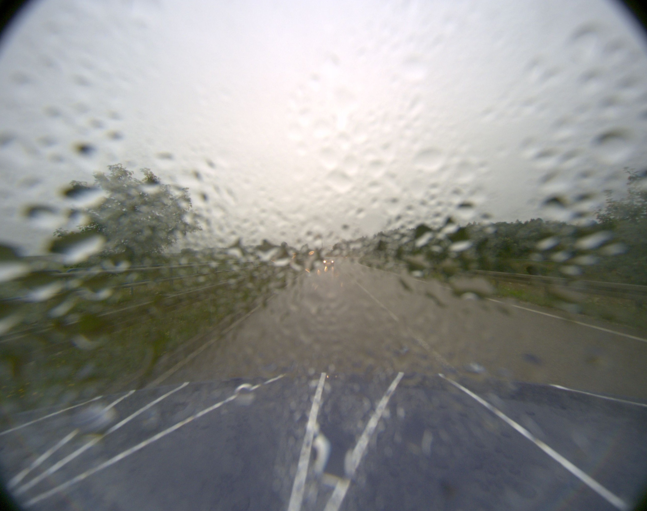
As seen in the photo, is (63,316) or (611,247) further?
(611,247)

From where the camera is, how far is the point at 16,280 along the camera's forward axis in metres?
5.16

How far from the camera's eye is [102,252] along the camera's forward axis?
1057 cm

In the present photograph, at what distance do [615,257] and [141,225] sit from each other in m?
18.2

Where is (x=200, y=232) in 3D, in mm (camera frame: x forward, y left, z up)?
(14350, 7610, 1434)

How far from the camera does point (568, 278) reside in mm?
76713

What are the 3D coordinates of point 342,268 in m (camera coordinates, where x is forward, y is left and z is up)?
(29.82, -2.58, -1.65)

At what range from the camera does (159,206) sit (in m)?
11.0

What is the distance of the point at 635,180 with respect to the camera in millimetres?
7471

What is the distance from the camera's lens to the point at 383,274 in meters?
18.3

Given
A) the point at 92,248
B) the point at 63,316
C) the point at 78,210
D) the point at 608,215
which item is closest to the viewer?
the point at 63,316

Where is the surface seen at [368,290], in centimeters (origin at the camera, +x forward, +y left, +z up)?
(1030, -207, -161)

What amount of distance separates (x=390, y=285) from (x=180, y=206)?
11.8 meters

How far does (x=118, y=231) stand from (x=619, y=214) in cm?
2109

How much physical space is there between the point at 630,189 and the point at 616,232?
5.89ft

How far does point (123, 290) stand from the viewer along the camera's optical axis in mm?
9304

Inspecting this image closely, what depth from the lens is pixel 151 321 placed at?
398 centimetres

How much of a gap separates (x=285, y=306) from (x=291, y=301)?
0.67 meters

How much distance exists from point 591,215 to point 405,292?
25.0ft

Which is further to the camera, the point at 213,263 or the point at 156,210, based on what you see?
the point at 213,263

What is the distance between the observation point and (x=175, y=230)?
12.8 metres

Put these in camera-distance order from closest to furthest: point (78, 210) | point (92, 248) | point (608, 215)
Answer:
point (608, 215) → point (78, 210) → point (92, 248)

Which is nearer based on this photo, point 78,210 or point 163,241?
point 78,210
